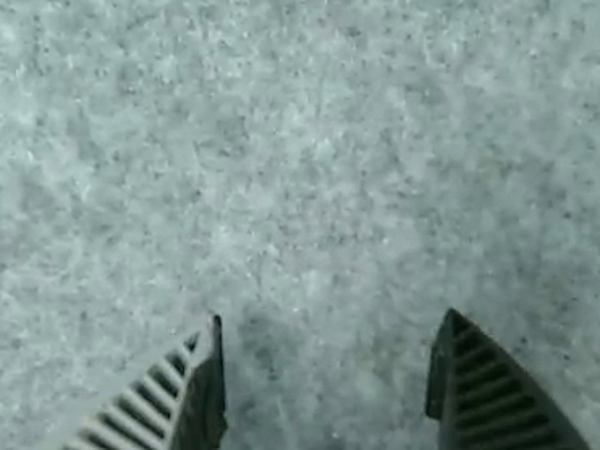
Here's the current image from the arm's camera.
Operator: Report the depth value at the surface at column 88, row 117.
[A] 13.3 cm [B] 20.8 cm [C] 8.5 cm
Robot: [A] 13.3 cm
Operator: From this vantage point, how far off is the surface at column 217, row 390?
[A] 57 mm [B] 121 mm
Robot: [B] 121 mm
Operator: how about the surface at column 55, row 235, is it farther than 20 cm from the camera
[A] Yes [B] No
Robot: [B] No
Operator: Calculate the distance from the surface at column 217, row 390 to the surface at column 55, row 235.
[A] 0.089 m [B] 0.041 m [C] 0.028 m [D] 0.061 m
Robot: [B] 0.041 m
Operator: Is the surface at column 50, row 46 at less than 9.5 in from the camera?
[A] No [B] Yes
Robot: [B] Yes
